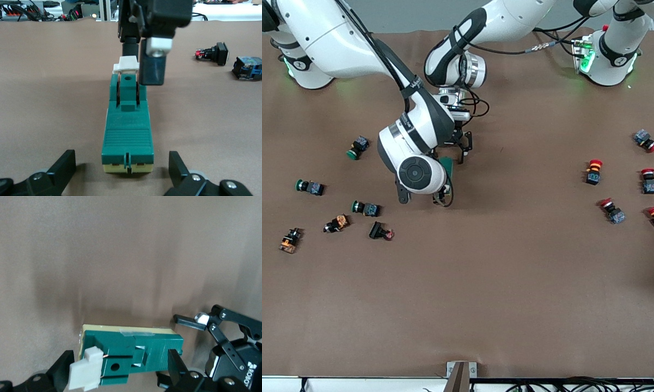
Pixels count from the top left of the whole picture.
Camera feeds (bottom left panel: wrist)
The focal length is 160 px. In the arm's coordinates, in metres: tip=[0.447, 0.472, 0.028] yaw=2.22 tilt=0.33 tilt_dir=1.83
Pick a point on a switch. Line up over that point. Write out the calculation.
Switch: pixel (139, 353)
Spot straight below the gripper: (121, 352)
Offset right in the image: about 0.020 m
Offset up in the image: about -0.008 m
Image right, in the arm's axes = (cos(yaw), sin(yaw)) = (cos(2.22), sin(2.22)) = (-0.605, 0.797)
Image up, in the arm's axes = (-sin(yaw), cos(yaw)) = (-0.797, -0.605)
Move = offset right * image right + offset up * image up = 0.020 * (-0.605, 0.797) + (-0.008) * (-0.797, -0.605) = (-0.006, 0.021) m
Goal = tip + move = (0.447, 0.472) + (-0.006, 0.021) = (0.441, 0.493) m
Length of the move = sqrt((-0.006)^2 + 0.021^2) = 0.022 m
Lined up to begin with (within 0.02 m)? 0.022 >= 0.02, so no
